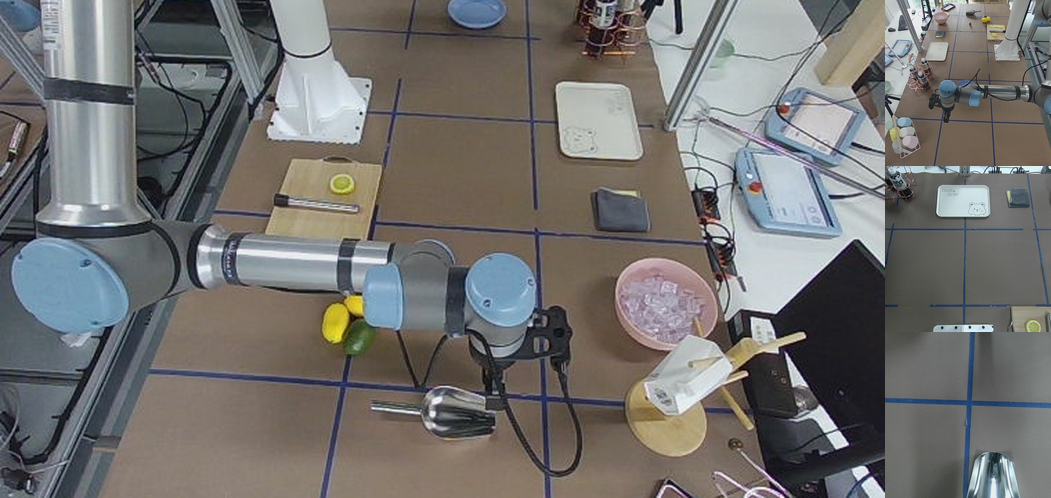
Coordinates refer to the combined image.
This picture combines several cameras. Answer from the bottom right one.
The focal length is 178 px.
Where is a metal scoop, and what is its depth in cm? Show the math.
Pixel: (995, 484)
Opposite edges: (970, 481), (1016, 481)
Size in the image = 1016 - 970 = 46 px
Physical size ≈ 8.5 cm
Distance = focal length · physical size / size in the image = 178 · 8.5 / 46 = 32.9 cm
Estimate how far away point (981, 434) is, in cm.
34.8
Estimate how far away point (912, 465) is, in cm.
35.8
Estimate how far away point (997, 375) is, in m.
0.349
